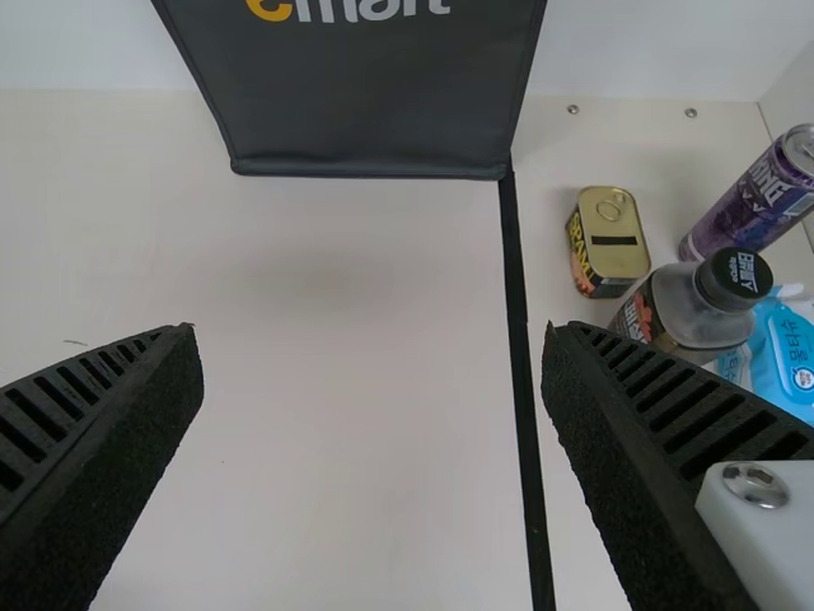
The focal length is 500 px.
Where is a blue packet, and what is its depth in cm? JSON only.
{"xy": [786, 357], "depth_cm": 37.4}
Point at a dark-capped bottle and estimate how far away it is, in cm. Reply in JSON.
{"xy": [693, 307], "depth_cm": 34.4}
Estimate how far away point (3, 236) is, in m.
0.51
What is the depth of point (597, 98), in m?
0.60
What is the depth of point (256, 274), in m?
0.49
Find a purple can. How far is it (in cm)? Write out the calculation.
Position in the image: (757, 197)
Endpoints: (736, 182), (788, 231)
Span in the image = sqrt((788 - 736)^2 + (231 - 182)^2) = 71 px
Real span: about 5.8 cm
Depth = focal length * real span / span in the image = 500 * 5.8 / 71 = 40.8 cm
